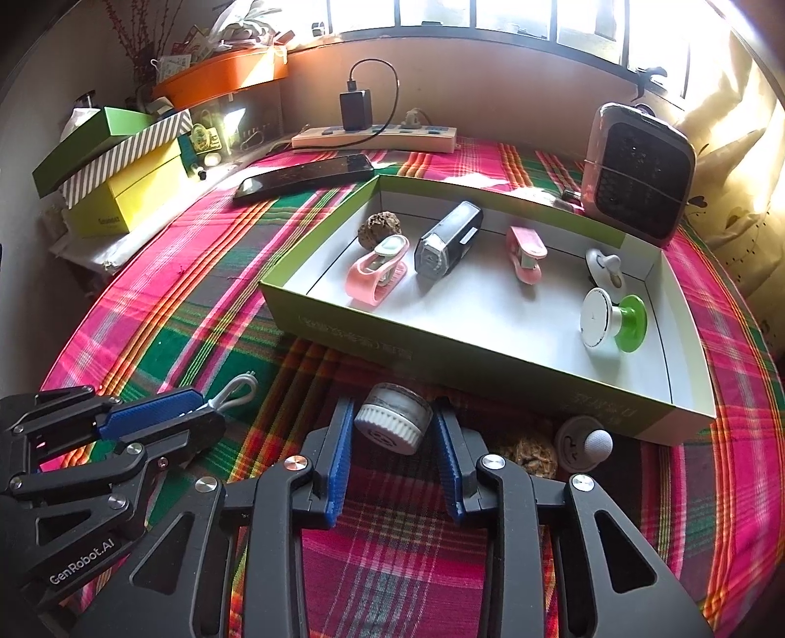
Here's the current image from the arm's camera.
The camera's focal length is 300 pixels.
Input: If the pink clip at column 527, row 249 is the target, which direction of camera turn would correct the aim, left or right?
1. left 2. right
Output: 2. right
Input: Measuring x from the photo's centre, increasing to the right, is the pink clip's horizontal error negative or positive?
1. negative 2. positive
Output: 2. positive
